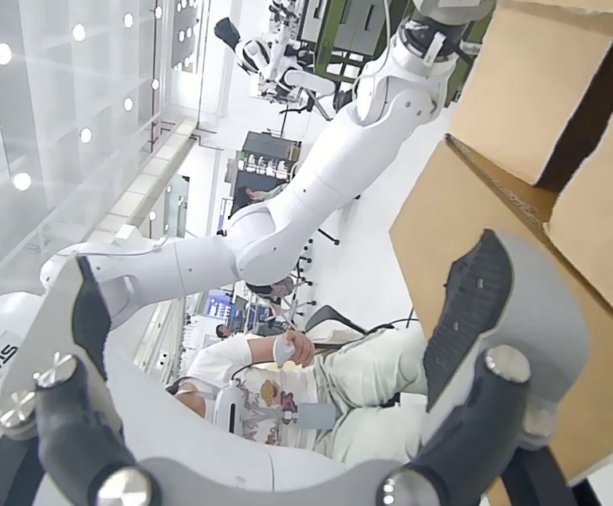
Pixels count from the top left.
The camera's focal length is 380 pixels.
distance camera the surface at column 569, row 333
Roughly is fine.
Roughly 3 in.
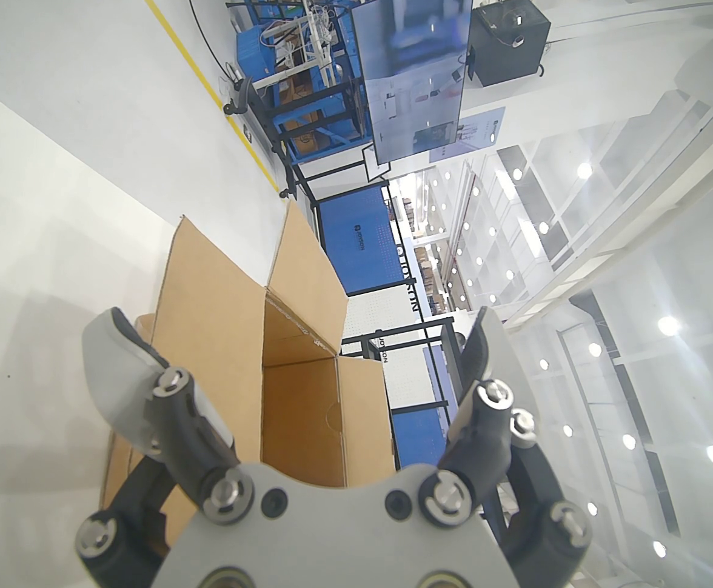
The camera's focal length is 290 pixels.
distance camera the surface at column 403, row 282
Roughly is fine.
Roughly 131 in.
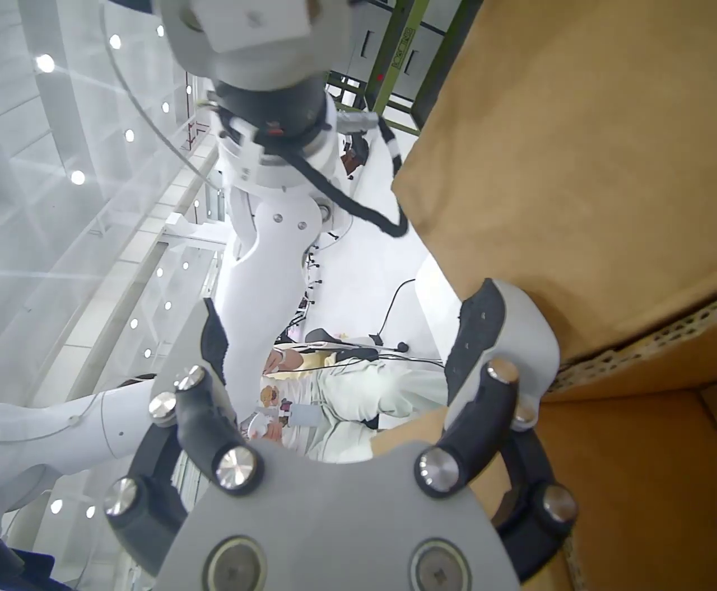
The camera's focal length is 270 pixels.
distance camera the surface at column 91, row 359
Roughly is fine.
Roughly 147 in.
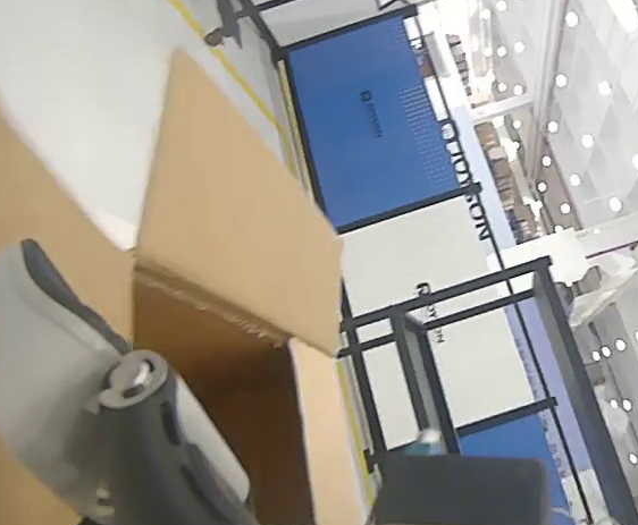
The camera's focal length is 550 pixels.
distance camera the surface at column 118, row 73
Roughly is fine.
Roughly 77 in.
